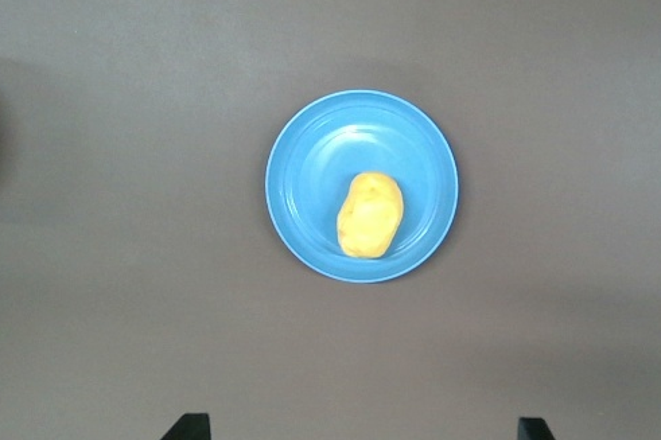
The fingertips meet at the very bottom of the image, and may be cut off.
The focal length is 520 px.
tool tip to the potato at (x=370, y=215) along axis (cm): 35
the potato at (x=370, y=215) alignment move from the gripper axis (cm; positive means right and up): -2, 4
